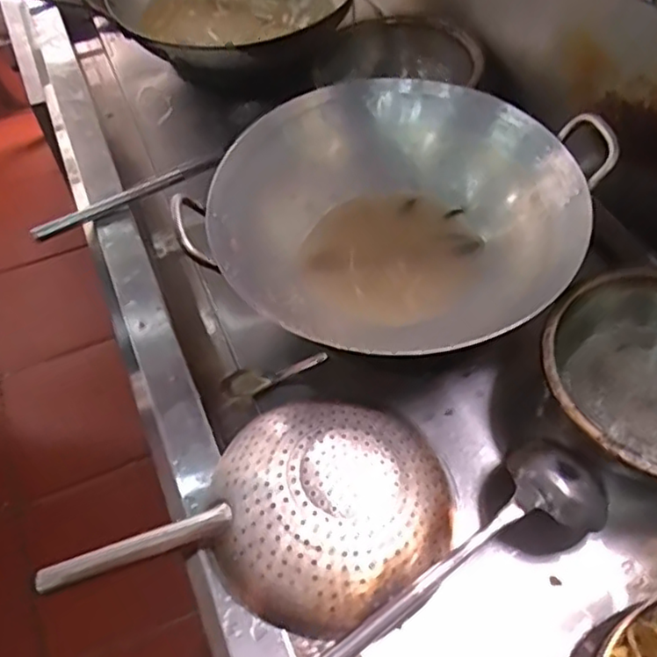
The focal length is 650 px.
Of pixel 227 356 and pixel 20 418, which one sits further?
pixel 20 418

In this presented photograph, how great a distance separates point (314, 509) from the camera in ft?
2.254

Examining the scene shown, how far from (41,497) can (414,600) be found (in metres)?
1.269

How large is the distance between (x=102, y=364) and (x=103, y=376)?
0.100ft

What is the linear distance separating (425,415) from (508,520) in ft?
0.629

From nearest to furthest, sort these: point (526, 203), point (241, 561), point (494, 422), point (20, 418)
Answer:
point (241, 561) < point (494, 422) < point (526, 203) < point (20, 418)

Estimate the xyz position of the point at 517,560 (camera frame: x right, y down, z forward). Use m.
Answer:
(0.224, 0.275, 0.770)

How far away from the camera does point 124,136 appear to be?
1344 millimetres

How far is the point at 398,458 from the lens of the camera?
73.7 cm

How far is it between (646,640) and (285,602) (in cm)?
36.1

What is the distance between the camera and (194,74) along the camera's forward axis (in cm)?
120.0

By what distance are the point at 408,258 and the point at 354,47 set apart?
446mm

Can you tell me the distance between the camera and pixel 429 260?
1.012 m

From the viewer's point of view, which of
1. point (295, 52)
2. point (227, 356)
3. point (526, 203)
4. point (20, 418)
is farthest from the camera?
point (20, 418)

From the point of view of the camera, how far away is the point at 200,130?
4.305 feet

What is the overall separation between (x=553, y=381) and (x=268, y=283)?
38.7 centimetres

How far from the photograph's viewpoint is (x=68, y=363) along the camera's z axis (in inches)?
69.15

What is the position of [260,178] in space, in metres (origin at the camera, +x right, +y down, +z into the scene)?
(-0.102, -0.224, 0.972)

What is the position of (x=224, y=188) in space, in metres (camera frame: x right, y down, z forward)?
(-0.149, -0.201, 0.932)

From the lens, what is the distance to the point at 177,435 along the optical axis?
0.833 m

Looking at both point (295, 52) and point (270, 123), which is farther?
point (295, 52)

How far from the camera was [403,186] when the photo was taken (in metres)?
1.031

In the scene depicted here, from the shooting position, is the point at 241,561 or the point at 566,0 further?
the point at 566,0
